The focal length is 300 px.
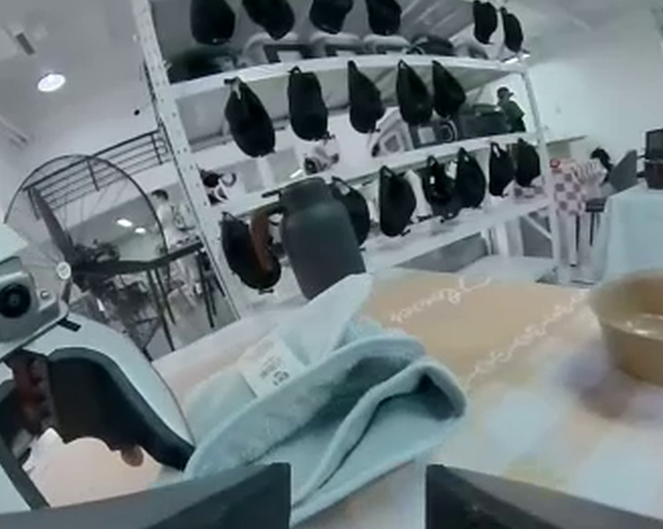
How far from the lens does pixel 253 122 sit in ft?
3.112

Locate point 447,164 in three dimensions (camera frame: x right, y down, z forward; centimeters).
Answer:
(53.0, -47.8, 135.5)

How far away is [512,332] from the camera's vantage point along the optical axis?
0.827ft

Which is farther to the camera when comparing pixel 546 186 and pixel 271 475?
pixel 546 186

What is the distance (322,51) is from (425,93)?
0.476 m

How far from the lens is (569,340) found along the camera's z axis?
8.09 inches

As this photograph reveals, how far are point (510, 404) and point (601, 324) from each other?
0.081m

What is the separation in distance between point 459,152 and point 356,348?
142.5 cm

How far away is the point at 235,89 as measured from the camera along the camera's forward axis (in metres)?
0.935

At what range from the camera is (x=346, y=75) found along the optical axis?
1.192 meters

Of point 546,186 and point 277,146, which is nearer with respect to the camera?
point 277,146

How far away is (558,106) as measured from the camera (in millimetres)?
3720

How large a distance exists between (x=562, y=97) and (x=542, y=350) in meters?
5.361

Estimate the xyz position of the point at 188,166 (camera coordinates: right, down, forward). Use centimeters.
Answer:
(-44.5, -31.6, 92.0)

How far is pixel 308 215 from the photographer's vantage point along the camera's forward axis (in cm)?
53.2

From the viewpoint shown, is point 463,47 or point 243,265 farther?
point 463,47

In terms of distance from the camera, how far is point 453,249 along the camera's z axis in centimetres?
215.1
